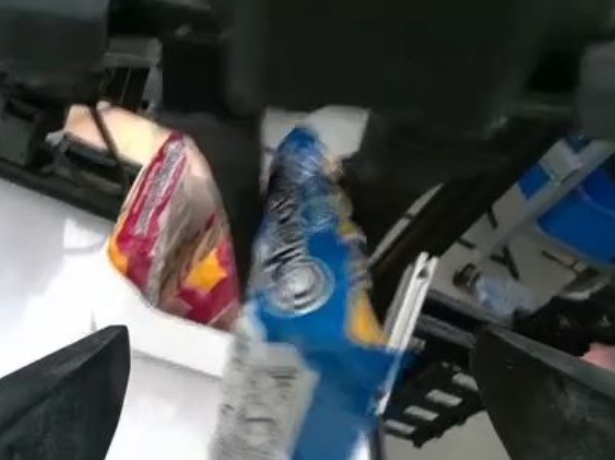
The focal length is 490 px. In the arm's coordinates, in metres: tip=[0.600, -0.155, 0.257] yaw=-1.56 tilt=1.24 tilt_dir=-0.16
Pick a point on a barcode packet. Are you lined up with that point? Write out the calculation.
Barcode packet: at (310, 369)
Spot straight below the gripper: (307, 355)
Error right in the picture ≈ 0.000 m
Error up in the picture ≈ -0.005 m
Picture right, in the arm's axes = (cos(yaw), sin(yaw)) = (cos(-1.56), sin(-1.56)) = (0.011, -1.000)
Picture up, in the arm's axes = (-sin(yaw), cos(yaw)) = (1.000, 0.011)
Move = error right * picture right + error up * picture up = 0.000 * (0.011, -1.000) + (-0.005) * (1.000, 0.011) = (-0.005, 0.000) m
New position = tip + move = (0.600, -0.155) + (-0.005, 0.000) = (0.595, -0.155) m
Distance to move = sqrt((-0.005)^2 + 0.000^2) = 0.005 m
Lined up (within 0.02 m)? 0.005 < 0.02, so yes
